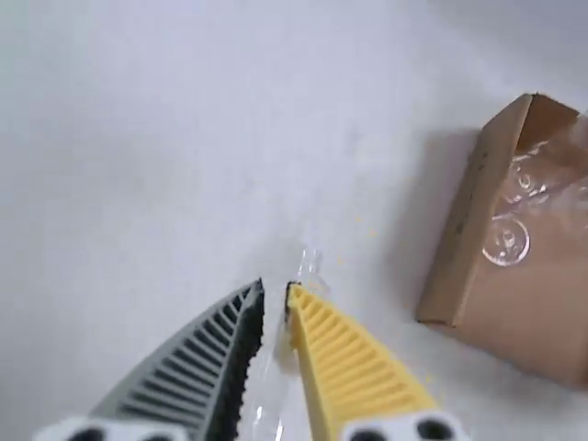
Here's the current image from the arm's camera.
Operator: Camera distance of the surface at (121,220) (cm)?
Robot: Estimated at 26.3 centimetres.
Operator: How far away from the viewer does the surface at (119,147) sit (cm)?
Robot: 27.4 centimetres or so.
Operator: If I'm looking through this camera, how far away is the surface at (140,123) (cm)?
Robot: The depth is 27.9 centimetres.
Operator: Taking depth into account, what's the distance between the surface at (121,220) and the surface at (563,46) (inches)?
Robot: Around 14.3 inches, point to point.
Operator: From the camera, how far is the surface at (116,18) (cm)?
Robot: I'd estimate 29.7 centimetres.
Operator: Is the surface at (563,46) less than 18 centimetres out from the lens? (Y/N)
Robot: N
